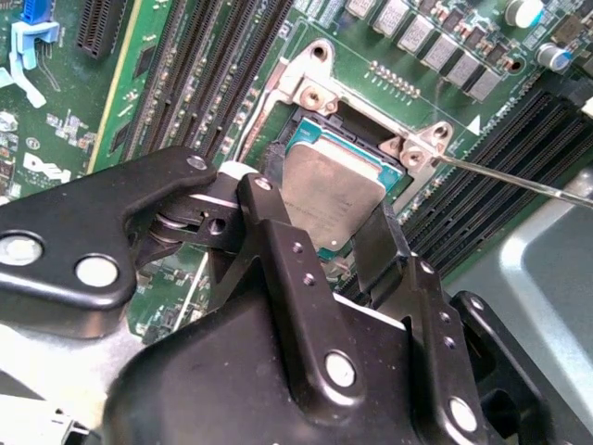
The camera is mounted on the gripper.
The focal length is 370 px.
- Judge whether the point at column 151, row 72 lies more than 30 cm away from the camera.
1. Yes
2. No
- 2. No
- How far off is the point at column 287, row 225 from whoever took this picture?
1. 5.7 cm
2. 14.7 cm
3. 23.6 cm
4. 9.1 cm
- 4. 9.1 cm
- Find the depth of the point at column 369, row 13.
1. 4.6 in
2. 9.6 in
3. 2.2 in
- 1. 4.6 in
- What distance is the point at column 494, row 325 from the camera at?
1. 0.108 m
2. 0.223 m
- 1. 0.108 m
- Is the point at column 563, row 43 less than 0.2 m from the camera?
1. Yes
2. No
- 1. Yes
